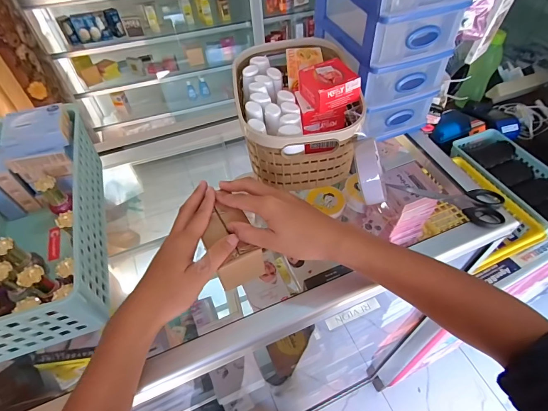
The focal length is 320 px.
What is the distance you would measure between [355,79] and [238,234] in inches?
9.15

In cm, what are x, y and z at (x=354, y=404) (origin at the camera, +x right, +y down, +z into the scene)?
(30.6, 75.1, 114.1)

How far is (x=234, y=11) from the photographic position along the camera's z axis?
6.227 feet

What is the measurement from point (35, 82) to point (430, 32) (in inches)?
52.20

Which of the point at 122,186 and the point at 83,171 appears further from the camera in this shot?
the point at 122,186

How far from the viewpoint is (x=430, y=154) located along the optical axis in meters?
0.487

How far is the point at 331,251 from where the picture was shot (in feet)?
1.034

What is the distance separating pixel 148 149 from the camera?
6.006ft

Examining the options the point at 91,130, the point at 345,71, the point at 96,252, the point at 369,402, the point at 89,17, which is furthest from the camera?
the point at 91,130

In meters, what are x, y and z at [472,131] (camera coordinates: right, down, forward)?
(0.513, -0.187, 0.816)

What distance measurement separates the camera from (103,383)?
0.259 metres

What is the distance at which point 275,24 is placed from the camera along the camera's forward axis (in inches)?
70.96

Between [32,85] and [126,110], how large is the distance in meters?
0.564

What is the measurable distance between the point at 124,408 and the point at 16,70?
130.6cm

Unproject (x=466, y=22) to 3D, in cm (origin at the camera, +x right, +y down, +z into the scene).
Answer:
(29.4, -27.6, 49.8)

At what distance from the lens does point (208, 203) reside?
0.368 m

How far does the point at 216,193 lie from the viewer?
1.250 feet

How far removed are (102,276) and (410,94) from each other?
0.460m

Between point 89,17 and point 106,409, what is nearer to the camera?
point 106,409

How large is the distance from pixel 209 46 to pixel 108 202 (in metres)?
0.960

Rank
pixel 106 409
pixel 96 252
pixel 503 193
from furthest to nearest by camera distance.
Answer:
pixel 503 193 → pixel 96 252 → pixel 106 409

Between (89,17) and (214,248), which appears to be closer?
(214,248)

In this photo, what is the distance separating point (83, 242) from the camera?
1.124 feet
